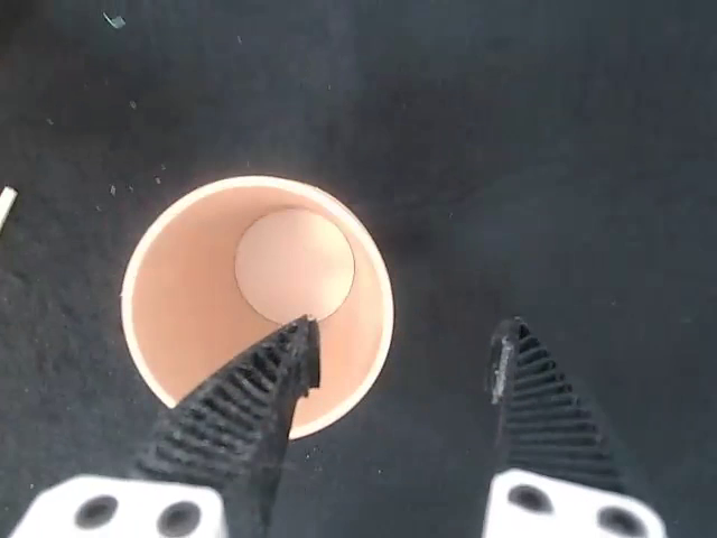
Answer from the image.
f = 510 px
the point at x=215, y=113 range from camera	22.7 centimetres
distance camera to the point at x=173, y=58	22.3 centimetres
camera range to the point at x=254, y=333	21.6 centimetres
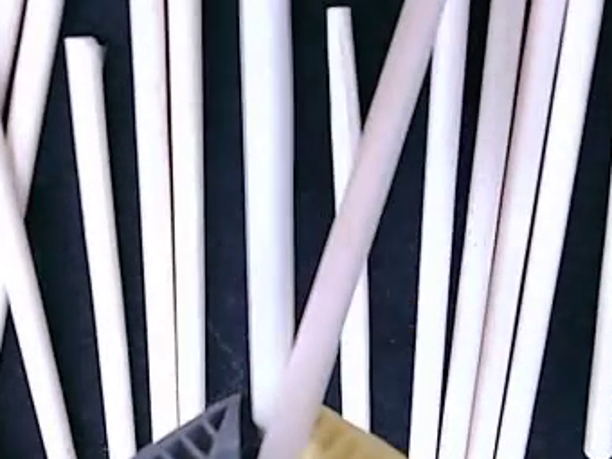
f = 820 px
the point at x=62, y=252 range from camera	16.0 centimetres
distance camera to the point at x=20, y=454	17.5 centimetres
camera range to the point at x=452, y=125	14.6 centimetres
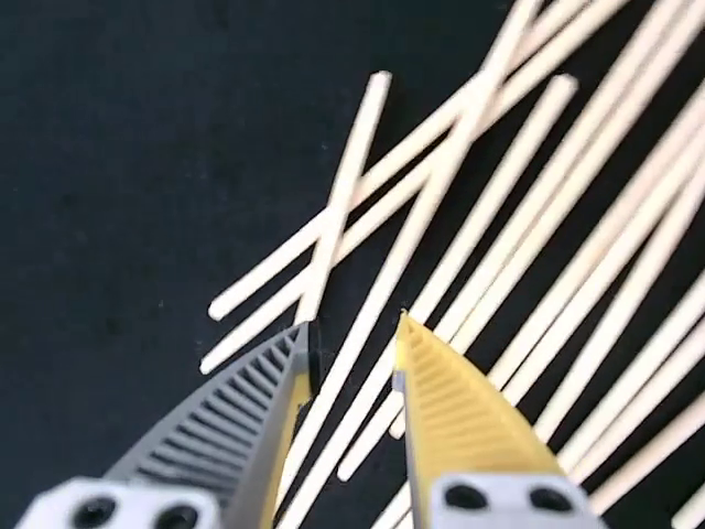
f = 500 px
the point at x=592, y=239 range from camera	13.9 centimetres
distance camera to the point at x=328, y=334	16.0 centimetres
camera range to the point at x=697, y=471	15.0 centimetres
